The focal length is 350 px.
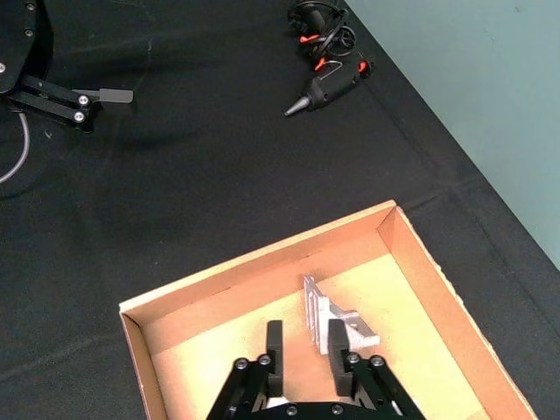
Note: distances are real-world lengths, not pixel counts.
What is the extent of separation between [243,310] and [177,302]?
0.047 meters

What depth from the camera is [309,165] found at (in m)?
0.314

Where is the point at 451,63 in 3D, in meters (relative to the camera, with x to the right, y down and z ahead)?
(0.327, -0.278, 0.645)

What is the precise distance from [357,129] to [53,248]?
0.922 ft

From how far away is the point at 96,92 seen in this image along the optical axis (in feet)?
0.651

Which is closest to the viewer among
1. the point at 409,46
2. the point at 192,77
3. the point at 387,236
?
the point at 387,236

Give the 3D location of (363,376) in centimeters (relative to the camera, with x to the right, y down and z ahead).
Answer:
(3.3, 6.4, 13.2)

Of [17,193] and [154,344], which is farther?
[17,193]

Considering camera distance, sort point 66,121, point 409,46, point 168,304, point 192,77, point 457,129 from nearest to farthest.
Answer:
point 66,121 < point 168,304 < point 192,77 < point 457,129 < point 409,46

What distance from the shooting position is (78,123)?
19.7 centimetres

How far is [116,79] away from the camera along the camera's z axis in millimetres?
328

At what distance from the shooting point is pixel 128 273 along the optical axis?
0.247 meters

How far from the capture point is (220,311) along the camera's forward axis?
24.2 cm

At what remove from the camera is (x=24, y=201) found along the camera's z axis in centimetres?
26.0

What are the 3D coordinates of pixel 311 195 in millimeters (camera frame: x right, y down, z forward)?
(29, -13, 300)

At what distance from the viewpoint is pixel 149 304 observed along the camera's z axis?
0.206 metres

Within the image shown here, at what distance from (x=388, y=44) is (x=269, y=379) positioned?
828 millimetres

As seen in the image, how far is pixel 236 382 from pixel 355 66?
1.061ft

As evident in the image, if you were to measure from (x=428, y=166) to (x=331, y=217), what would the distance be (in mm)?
118

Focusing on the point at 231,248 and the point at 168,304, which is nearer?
the point at 168,304

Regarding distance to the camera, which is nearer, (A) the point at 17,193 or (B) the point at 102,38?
(A) the point at 17,193

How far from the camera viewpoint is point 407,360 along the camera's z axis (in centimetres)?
24.4

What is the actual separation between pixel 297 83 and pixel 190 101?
0.113 metres
